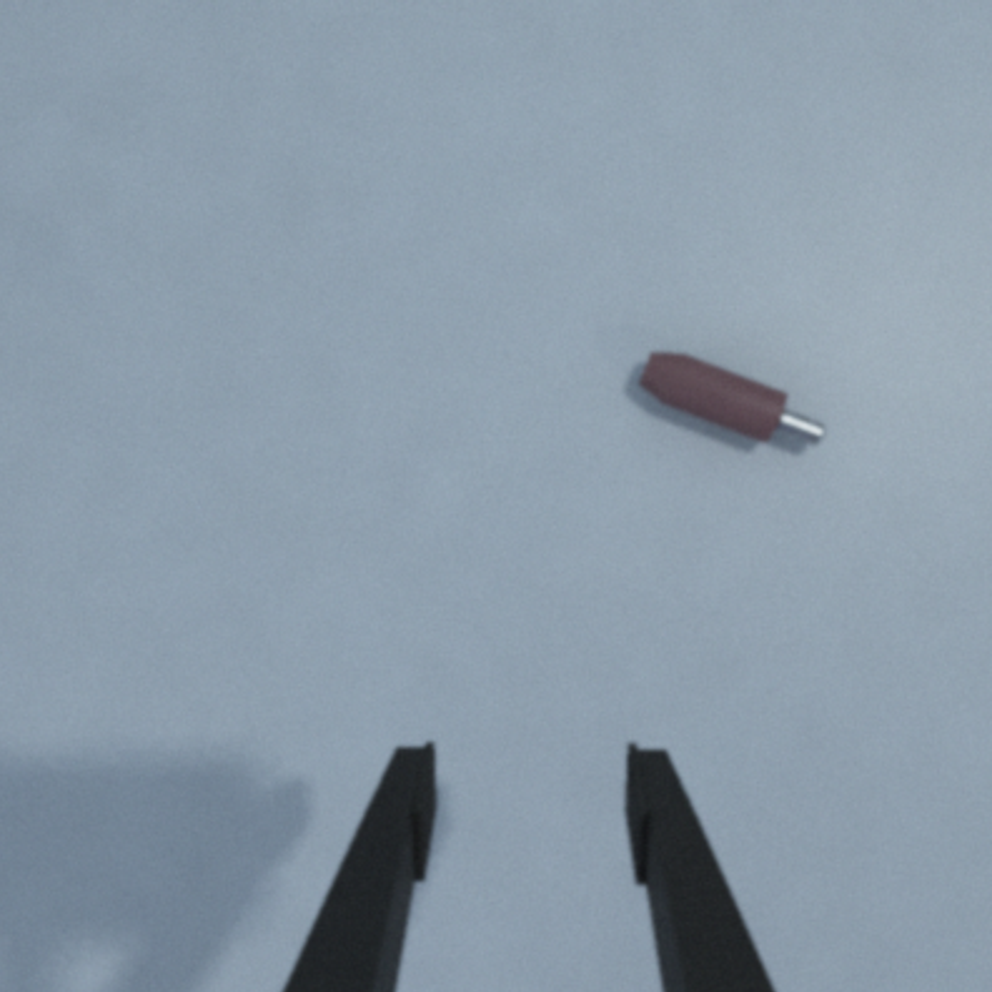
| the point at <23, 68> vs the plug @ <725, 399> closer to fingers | The plug @ <725, 399>. |
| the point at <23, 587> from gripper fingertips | 16 centimetres. |
